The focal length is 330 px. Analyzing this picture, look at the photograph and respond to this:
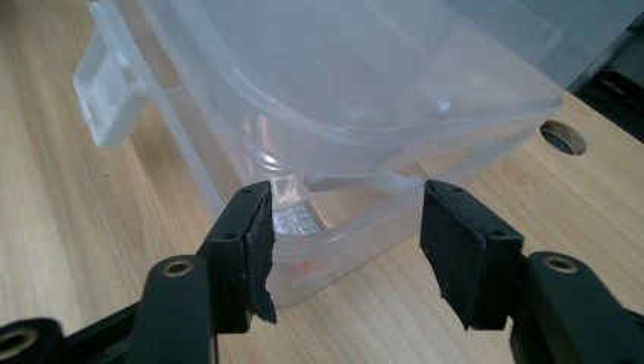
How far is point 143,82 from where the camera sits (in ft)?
0.55

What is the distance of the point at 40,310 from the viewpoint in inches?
7.12

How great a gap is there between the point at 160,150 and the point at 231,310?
0.21 metres

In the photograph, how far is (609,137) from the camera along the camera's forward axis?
35.6 cm

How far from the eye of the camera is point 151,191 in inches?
9.15

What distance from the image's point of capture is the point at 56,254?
19.9cm

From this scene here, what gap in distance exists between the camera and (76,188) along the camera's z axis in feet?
0.74

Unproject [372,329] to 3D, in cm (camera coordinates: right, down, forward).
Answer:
(3.2, 9.1, 20.1)

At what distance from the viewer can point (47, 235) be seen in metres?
0.20

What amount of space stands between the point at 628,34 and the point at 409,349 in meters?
1.59

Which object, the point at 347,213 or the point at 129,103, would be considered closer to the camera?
the point at 129,103

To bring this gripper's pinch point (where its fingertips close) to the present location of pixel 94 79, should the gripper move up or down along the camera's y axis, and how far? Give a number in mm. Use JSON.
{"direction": "up", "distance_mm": 69}

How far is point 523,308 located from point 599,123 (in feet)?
1.35

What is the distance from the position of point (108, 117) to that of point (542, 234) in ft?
1.05

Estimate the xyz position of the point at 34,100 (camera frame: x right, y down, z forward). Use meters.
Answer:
(-0.229, -0.065, 0.262)

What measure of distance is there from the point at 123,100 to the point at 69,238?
0.329 ft

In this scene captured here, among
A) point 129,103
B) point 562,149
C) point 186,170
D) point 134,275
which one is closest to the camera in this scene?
point 129,103

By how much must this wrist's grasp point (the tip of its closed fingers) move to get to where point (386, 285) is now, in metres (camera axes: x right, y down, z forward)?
(0.034, 0.063, 0.106)

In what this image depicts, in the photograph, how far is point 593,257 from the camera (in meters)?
0.26

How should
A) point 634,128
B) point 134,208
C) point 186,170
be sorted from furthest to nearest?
point 634,128, point 186,170, point 134,208

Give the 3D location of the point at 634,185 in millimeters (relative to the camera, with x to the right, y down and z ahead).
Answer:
(301, 4, 316)

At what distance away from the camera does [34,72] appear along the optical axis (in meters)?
0.28

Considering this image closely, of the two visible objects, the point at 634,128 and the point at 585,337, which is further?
the point at 634,128

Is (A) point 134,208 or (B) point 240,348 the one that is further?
(A) point 134,208

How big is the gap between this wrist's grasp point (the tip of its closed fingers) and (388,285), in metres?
0.13

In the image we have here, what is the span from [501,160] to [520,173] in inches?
0.78

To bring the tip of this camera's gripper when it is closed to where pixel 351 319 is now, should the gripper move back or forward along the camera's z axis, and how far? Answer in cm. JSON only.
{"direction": "forward", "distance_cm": 9.1}
